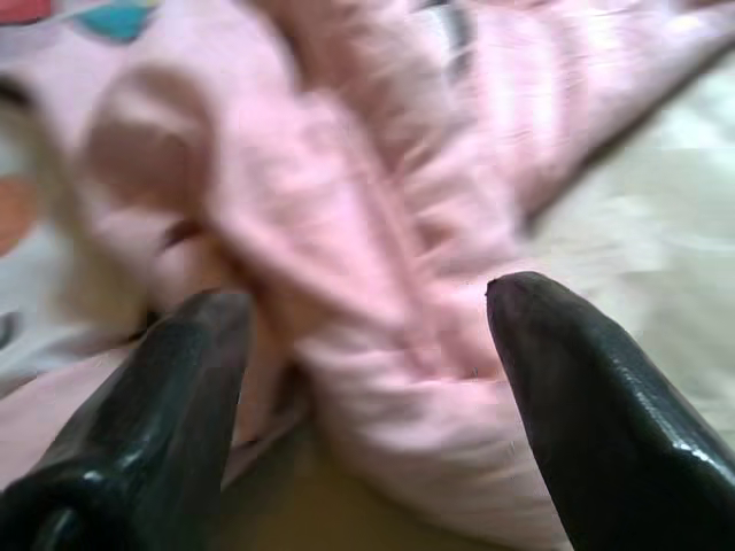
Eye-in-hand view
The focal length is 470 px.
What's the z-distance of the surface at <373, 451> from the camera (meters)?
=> 0.138 m
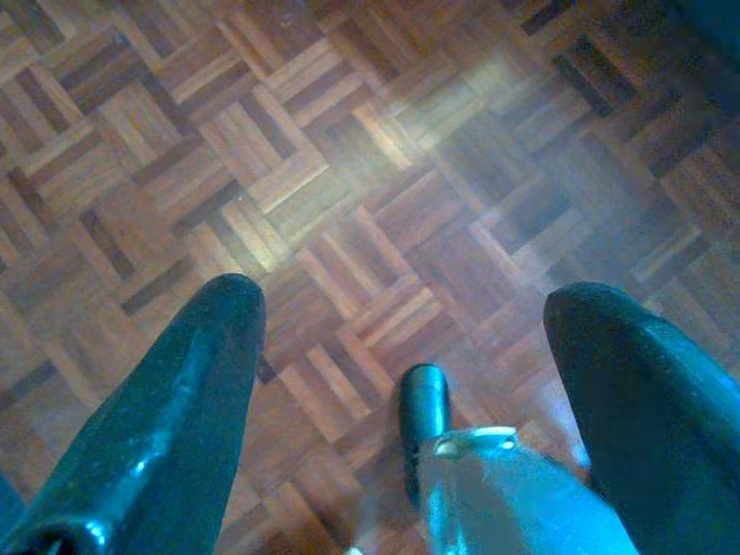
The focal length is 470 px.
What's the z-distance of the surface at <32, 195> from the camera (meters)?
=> 0.718 m
